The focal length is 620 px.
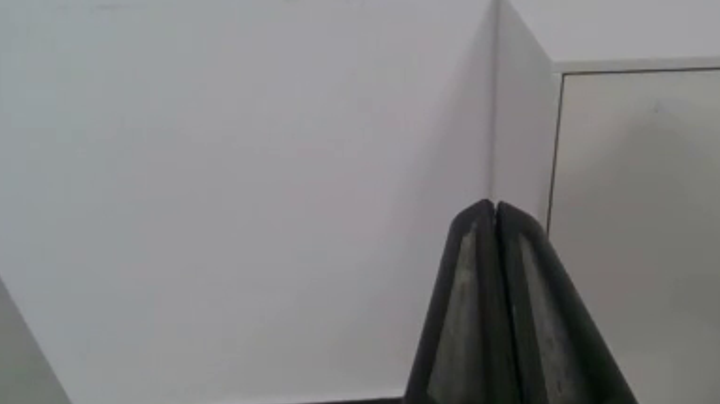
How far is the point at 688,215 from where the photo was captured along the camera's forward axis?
1.615 ft

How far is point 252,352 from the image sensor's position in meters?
0.92

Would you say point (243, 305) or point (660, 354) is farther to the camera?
point (243, 305)

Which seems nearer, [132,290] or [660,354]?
[660,354]

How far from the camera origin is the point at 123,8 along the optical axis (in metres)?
0.67

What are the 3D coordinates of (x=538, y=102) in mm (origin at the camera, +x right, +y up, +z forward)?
(144, 80, 486)

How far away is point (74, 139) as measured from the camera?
753 millimetres

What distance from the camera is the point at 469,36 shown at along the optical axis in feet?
2.18

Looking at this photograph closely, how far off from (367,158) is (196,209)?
223mm

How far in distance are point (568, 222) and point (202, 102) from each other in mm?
430

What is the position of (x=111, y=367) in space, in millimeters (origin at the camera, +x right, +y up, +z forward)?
(-361, -245, 942)

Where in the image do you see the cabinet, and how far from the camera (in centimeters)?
(672, 279), 52.6 centimeters

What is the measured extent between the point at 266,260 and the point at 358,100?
10.10 inches

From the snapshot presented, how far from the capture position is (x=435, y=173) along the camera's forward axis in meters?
0.75

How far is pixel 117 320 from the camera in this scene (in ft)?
2.93

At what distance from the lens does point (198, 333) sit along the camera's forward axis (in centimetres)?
90.0

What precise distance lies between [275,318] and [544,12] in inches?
21.87

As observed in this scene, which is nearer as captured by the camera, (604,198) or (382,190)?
(604,198)
